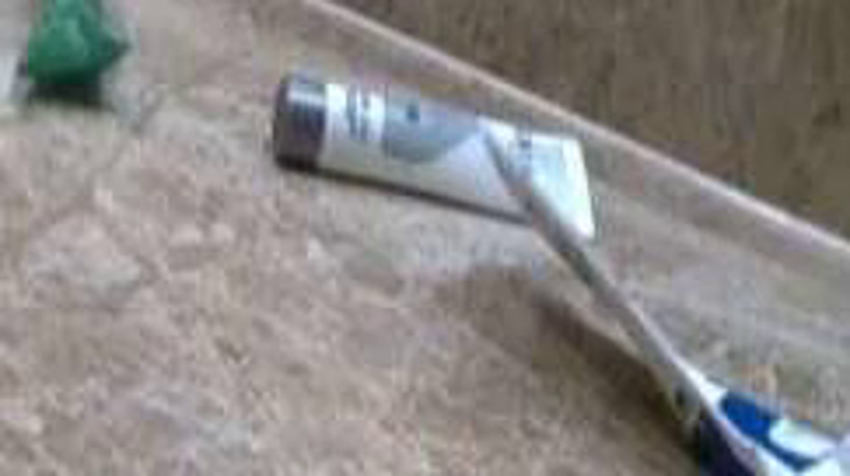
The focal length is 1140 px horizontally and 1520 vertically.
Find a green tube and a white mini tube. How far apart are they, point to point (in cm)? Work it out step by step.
Green tube: at (71, 50), depth ≈ 36.6 cm
White mini tube: at (407, 141), depth ≈ 37.9 cm
Offset in the image plane ≈ 11.1 cm
Depth offset = 37.9 - 36.6 = 1.3 cm
Distance = √(offset in the image plane² + depth offset²) = √(11.1² + 1.3²) = 11.2 cm
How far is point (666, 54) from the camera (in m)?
0.481
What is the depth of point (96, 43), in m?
0.371
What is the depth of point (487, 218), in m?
0.389
